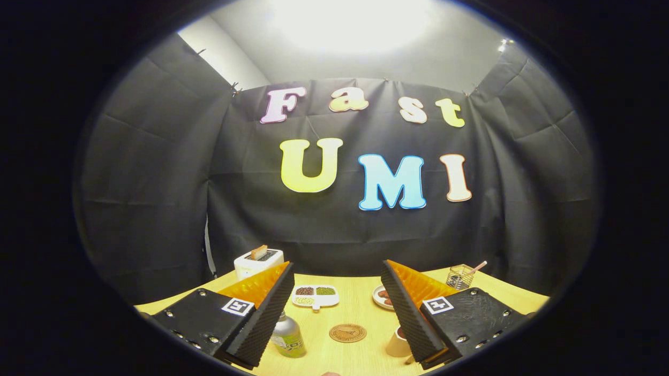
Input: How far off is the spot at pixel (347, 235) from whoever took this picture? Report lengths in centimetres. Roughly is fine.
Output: 74 centimetres
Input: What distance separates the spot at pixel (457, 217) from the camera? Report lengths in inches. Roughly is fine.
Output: 28 inches
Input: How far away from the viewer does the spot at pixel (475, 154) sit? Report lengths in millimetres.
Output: 772 millimetres
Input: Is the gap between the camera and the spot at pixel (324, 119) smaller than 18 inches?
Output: No
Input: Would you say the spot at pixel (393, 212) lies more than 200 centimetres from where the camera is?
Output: No
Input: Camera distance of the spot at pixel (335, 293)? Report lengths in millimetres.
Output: 485 millimetres
